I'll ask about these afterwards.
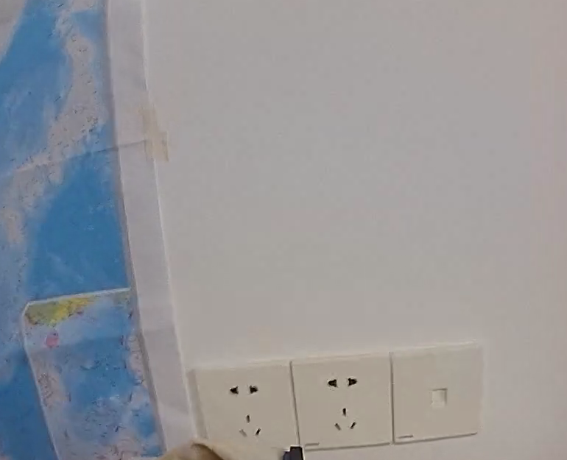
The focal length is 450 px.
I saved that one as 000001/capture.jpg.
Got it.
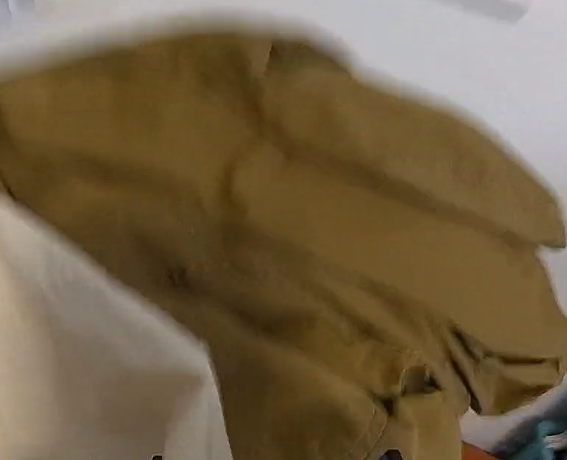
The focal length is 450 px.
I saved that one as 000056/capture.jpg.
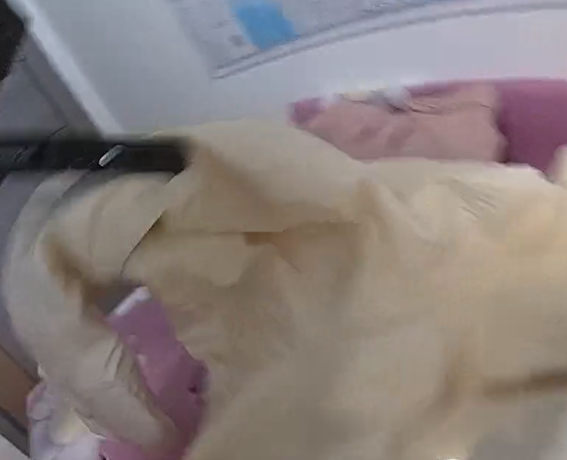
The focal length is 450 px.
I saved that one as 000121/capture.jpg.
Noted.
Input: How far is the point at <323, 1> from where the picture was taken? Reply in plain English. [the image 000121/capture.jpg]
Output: Close to 0.478 meters.
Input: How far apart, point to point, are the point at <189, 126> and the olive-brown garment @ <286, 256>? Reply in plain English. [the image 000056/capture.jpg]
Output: Approximately 0.083 meters.
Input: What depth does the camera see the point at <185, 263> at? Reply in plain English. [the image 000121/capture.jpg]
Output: Estimated at 0.210 meters.
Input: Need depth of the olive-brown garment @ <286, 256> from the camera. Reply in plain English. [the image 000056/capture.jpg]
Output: About 0.211 meters.
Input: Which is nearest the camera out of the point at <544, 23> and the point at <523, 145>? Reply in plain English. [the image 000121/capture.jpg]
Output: The nearer one is the point at <544, 23>.
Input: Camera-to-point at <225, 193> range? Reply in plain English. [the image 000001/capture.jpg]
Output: It's about 0.358 meters away.
